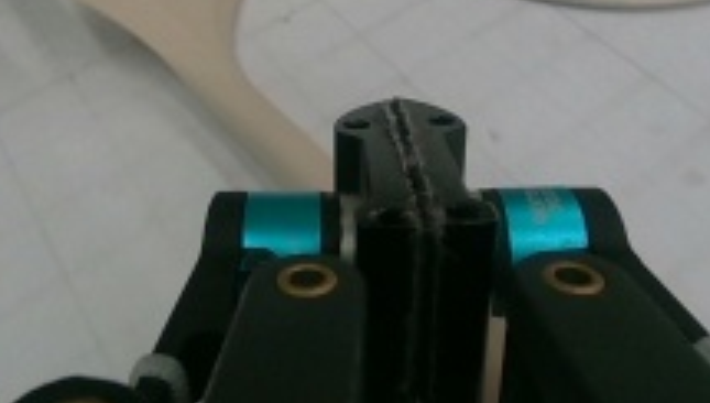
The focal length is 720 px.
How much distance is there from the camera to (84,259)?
160 millimetres

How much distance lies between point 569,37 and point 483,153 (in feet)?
0.147

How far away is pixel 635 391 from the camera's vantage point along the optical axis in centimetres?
5.4

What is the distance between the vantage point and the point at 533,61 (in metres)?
0.184

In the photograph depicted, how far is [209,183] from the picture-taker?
6.66 inches

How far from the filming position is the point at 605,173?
164 millimetres

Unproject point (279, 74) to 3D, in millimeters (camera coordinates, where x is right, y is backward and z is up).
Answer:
(-20, -187, 34)

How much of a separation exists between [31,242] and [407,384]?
118mm

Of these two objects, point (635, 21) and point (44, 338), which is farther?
point (635, 21)

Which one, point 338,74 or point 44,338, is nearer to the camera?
point 44,338

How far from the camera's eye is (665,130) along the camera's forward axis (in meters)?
0.170

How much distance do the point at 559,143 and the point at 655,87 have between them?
0.030 metres

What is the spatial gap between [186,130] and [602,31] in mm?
111

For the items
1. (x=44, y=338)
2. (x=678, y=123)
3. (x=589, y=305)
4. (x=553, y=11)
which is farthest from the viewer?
(x=553, y=11)

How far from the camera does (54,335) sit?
0.495 ft

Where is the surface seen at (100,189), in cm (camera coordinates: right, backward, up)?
(-6.1, -17.0, 0.3)

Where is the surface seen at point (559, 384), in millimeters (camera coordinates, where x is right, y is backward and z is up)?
(16, -58, -14)

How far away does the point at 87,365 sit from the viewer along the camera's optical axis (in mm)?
147

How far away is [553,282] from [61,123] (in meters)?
0.153

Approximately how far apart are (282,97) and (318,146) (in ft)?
0.062

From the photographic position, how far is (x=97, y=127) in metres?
0.181

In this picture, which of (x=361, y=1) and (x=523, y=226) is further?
(x=361, y=1)

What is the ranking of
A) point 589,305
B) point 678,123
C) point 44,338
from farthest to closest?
point 678,123
point 44,338
point 589,305
